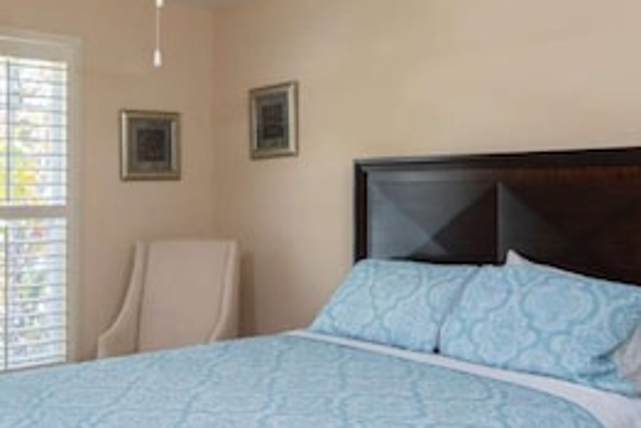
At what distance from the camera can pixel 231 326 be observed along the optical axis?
4261 millimetres

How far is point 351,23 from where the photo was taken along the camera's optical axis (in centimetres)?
421

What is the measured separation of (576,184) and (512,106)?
509mm

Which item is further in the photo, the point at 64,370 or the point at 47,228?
the point at 47,228

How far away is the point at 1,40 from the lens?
4.11m

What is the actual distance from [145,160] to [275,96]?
0.84 m

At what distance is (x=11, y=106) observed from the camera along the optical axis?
13.6ft

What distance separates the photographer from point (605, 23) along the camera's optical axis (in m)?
3.24

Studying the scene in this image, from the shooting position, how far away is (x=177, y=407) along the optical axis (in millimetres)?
2202

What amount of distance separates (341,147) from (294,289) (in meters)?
0.82

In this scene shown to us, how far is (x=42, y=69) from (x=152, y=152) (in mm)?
777

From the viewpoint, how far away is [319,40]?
437 centimetres

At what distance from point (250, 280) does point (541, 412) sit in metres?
2.68

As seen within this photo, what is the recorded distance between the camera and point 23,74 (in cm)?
419

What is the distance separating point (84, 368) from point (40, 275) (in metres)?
1.66

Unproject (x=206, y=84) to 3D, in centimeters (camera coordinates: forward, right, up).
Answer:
(502, -70, 77)

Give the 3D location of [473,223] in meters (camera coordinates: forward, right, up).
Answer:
(3.49, 0.63, -0.05)

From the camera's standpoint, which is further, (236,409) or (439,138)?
(439,138)

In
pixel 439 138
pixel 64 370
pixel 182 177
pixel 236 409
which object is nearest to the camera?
pixel 236 409

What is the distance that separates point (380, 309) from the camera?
3295mm

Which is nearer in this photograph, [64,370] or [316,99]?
[64,370]

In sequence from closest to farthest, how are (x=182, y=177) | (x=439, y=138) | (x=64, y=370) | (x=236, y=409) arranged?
(x=236, y=409) < (x=64, y=370) < (x=439, y=138) < (x=182, y=177)

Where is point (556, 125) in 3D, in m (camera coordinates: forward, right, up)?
(3.37, 0.92, 0.33)
